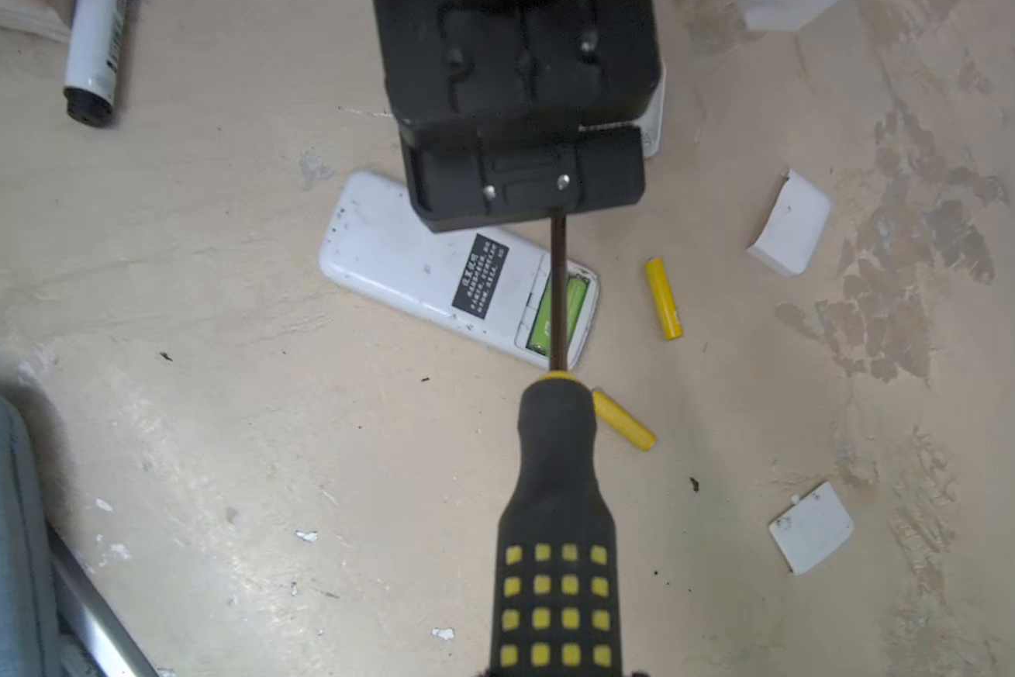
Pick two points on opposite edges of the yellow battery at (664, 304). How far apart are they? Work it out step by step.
Physical span ≈ 4.3 cm
Opposite edges: (651, 259), (675, 338)
Span in pixels = sqrt((675 - 651)^2 + (338 - 259)^2) = 83 px
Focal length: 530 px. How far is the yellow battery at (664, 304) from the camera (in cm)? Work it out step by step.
Depth = focal length * physical span / span in pixels = 530 * 4.3 / 83 = 27.5 cm
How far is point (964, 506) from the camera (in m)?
0.34
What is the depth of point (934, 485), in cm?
33.9
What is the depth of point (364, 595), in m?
0.26
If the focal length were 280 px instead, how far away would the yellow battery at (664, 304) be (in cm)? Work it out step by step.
Depth = focal length * physical span / span in pixels = 280 * 4.3 / 83 = 14.5 cm
